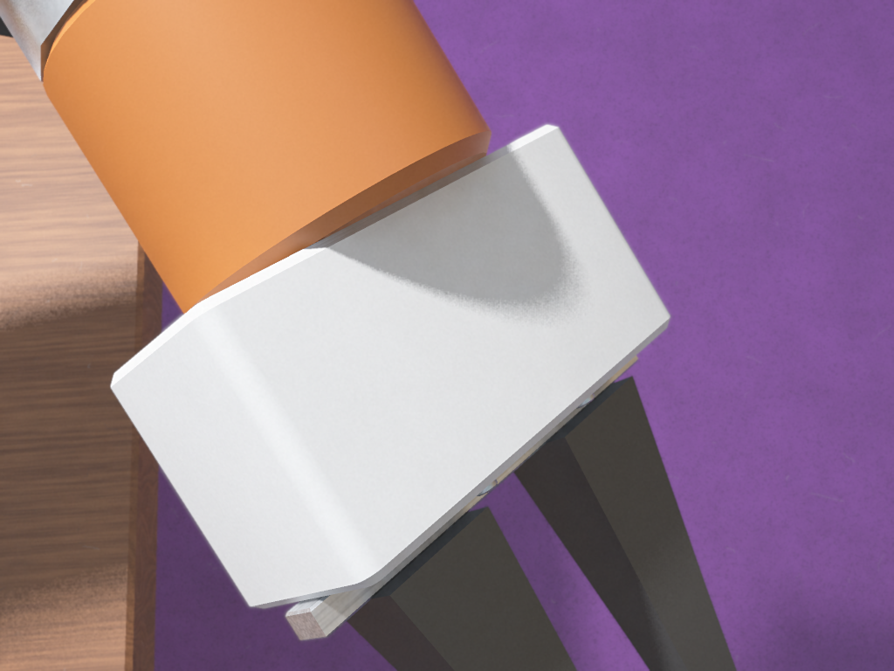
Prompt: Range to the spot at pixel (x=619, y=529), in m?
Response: It's 0.210 meters away.

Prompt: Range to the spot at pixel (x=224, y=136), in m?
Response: It's 0.165 meters away.

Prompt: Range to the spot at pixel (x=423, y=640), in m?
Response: It's 0.173 meters away.

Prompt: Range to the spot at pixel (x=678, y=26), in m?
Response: It's 1.150 meters away.

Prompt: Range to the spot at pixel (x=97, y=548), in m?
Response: It's 0.326 meters away.

